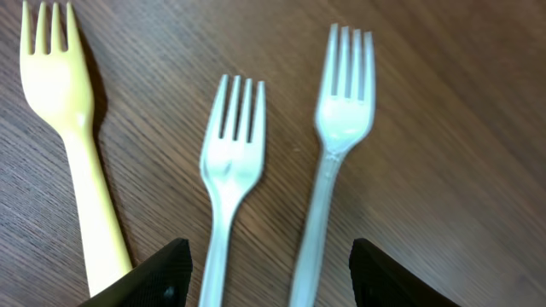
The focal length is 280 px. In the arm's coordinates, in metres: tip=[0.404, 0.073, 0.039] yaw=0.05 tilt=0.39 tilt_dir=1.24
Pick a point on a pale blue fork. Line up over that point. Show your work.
Pale blue fork: at (229, 171)
Spot straight below the gripper: (257, 208)
Offset right in the picture ≈ -0.014 m
Offset up in the picture ≈ 0.023 m
Picture right, in the arm's axes = (cos(yaw), sin(yaw)) = (cos(0.05), sin(0.05)) = (0.999, 0.050)
Picture up, in the arm's axes = (-sin(yaw), cos(yaw)) = (-0.050, 0.999)
Move = offset right * picture right + offset up * picture up = -0.014 * (0.999, 0.050) + 0.023 * (-0.050, 0.999) = (-0.015, 0.022) m
New position = tip + move = (0.404, 0.073) + (-0.015, 0.022) = (0.389, 0.095) m
Distance to move = sqrt((-0.015)^2 + 0.022^2) = 0.027 m
Lined up to begin with (within 0.02 m)? 0.027 >= 0.02, so no
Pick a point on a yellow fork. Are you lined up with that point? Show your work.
Yellow fork: at (72, 145)
Spot straight below the gripper: (257, 208)
Offset right in the picture ≈ -0.083 m
Offset up in the picture ≈ 0.034 m
Picture right, in the arm's axes = (cos(yaw), sin(yaw)) = (cos(0.05), sin(0.05)) = (0.999, 0.050)
Picture up, in the arm's axes = (-sin(yaw), cos(yaw)) = (-0.050, 0.999)
Move = offset right * picture right + offset up * picture up = -0.083 * (0.999, 0.050) + 0.034 * (-0.050, 0.999) = (-0.085, 0.030) m
New position = tip + move = (0.404, 0.073) + (-0.085, 0.030) = (0.319, 0.103) m
Distance to move = sqrt((-0.085)^2 + 0.030^2) = 0.090 m
Lined up (within 0.02 m)? 0.090 >= 0.02, so no
